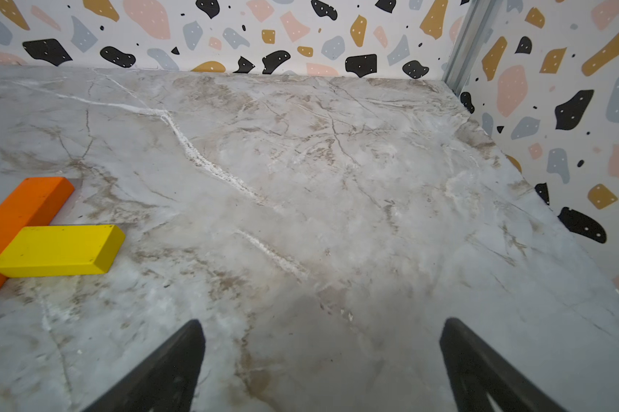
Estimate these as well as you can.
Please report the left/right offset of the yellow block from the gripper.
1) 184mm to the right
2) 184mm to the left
2
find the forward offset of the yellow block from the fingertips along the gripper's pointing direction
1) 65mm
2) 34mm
1
